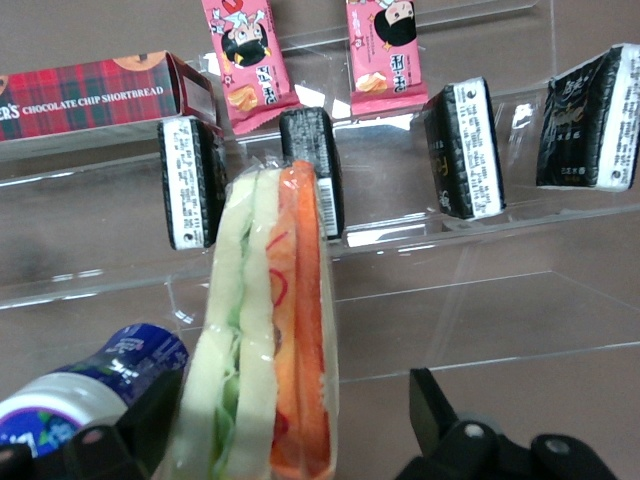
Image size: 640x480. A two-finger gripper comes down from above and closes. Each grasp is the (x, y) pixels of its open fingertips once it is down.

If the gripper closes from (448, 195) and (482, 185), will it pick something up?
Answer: No

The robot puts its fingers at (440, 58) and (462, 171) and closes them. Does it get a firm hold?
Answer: No

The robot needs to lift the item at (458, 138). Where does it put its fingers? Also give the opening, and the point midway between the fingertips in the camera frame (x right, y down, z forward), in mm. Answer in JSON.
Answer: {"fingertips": [[419, 215], [502, 113]], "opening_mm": 79, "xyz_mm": [84, -47, 238]}

